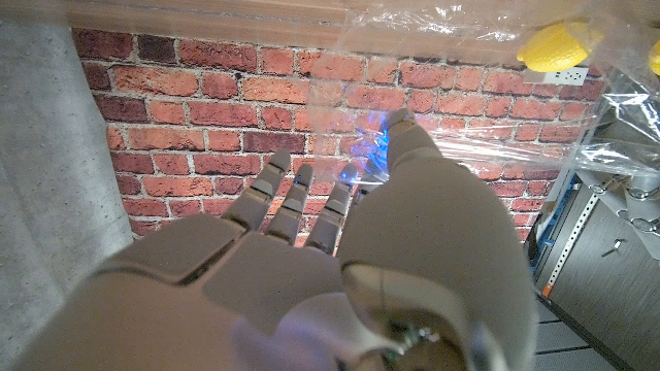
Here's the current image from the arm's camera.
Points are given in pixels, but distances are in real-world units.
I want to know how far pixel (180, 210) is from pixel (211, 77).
About 0.394 metres.
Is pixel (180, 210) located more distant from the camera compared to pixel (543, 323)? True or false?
False.
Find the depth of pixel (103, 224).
About 0.721 metres.
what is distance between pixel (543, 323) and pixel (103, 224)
About 2.713 metres.
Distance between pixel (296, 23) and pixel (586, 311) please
About 2.516 metres.
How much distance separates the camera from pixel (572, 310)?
About 1.738 metres.
